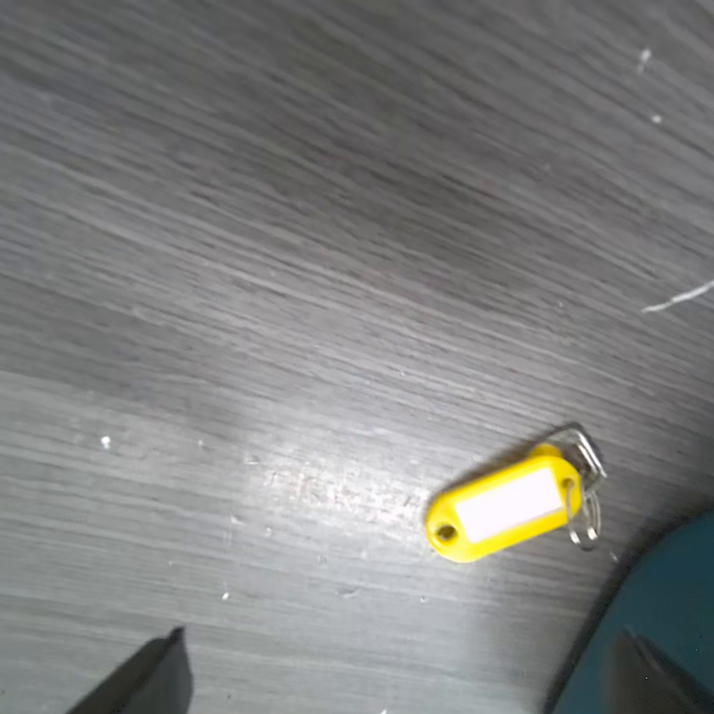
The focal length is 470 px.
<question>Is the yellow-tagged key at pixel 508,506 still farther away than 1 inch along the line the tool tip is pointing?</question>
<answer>Yes</answer>
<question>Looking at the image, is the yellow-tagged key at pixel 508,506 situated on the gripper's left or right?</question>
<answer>Right</answer>
